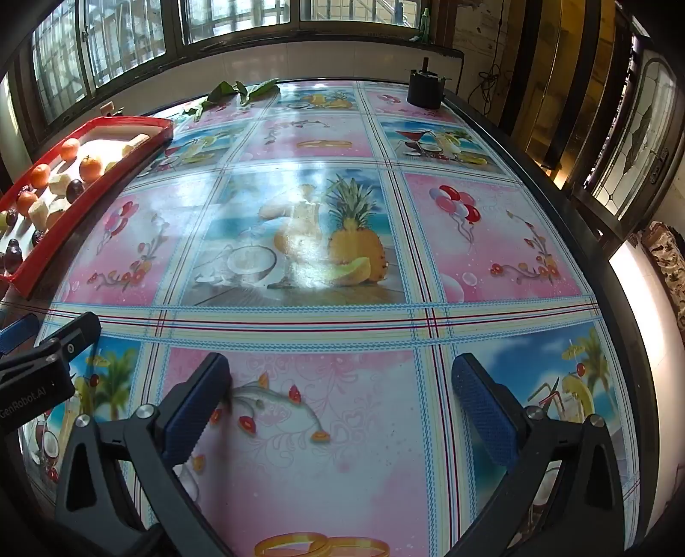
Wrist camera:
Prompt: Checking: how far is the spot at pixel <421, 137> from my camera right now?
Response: 25.8 cm

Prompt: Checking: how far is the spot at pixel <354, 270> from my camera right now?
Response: 14.4 cm

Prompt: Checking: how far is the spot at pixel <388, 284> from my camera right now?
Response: 13.9 cm

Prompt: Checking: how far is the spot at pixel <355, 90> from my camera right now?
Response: 37.4 cm

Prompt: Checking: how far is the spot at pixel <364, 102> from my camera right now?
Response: 33.4 cm

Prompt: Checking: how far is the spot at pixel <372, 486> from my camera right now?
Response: 8.2 cm

